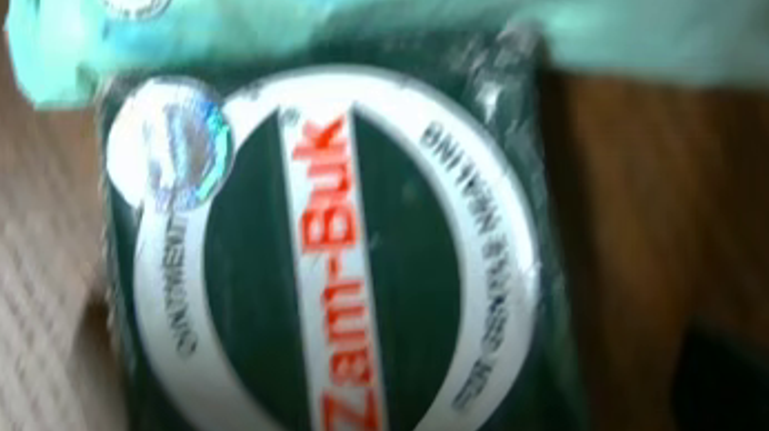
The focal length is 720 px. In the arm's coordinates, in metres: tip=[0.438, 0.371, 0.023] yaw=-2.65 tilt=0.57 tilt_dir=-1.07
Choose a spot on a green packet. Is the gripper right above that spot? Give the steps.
Green packet: at (341, 305)
Where the gripper would land: (285, 403)
Error right in the picture ≈ 0.007 m
Error up in the picture ≈ 0.013 m
Picture right, in the arm's axes = (cos(yaw), sin(yaw)) = (cos(-2.65), sin(-2.65)) = (-0.882, -0.472)
Picture up, in the arm's axes = (-sin(yaw), cos(yaw)) = (0.472, -0.882)
Move = error right · picture right + error up · picture up = 0.007 · (-0.882, -0.472) + 0.013 · (0.472, -0.882) = (0.000, -0.015) m
New position = tip + move = (0.438, 0.371) + (0.000, -0.015) = (0.438, 0.356) m
Distance to move = √(0.000² + (-0.015)²) = 0.015 m
Lined up (within 0.02 m)? 0.015 < 0.02, so yes
